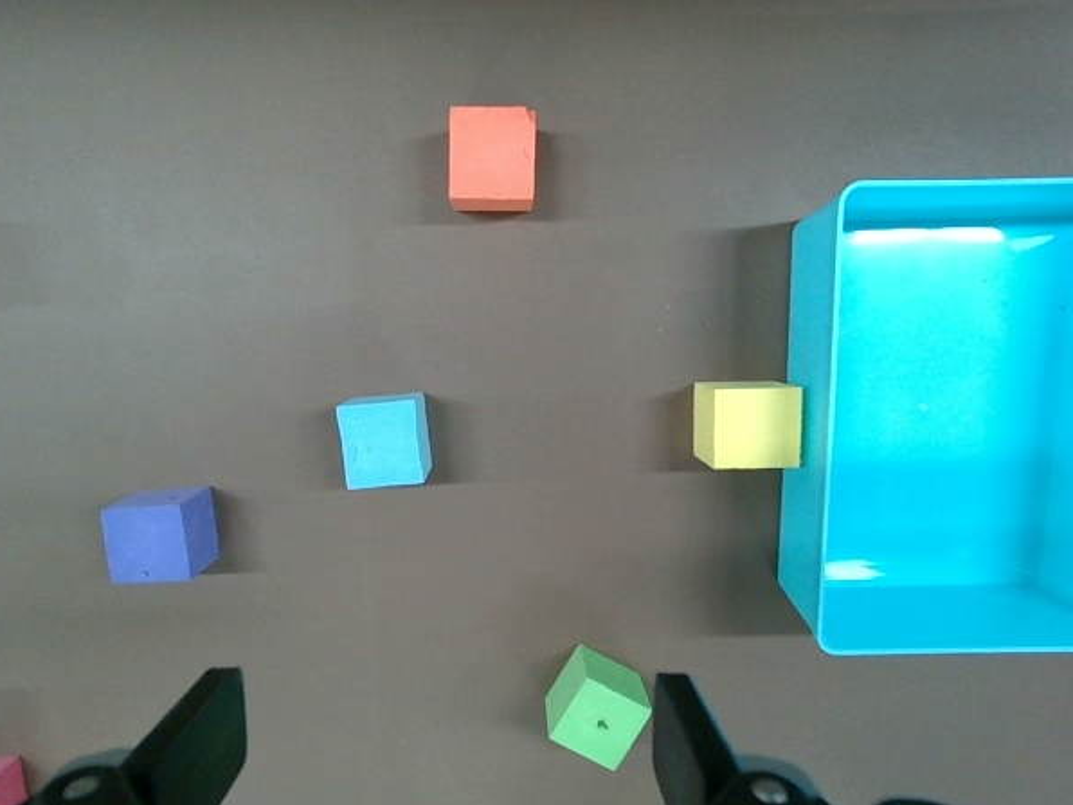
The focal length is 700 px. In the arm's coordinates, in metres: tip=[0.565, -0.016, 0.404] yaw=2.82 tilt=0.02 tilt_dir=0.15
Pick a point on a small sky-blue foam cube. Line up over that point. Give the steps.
Small sky-blue foam cube: pixel (386, 451)
Going straight down, the gripper lands at: (494, 445)
Offset right in the picture ≈ -0.077 m
Offset up in the picture ≈ 0.005 m
Picture right, in the arm's axes = (cos(yaw), sin(yaw)) = (cos(2.82), sin(2.82)) = (-0.949, 0.316)
Picture up, in the arm's axes = (-sin(yaw), cos(yaw)) = (-0.316, -0.949)
Move = offset right · picture right + offset up · picture up = -0.077 · (-0.949, 0.316) + 0.005 · (-0.316, -0.949) = (0.071, -0.029) m
Goal = tip + move = (0.565, -0.016) + (0.071, -0.029) = (0.636, -0.045) m
Length of the move = √(0.071² + (-0.029)²) = 0.077 m
Already lined up (within 0.02 m)? 0.077 ≥ 0.02, so no
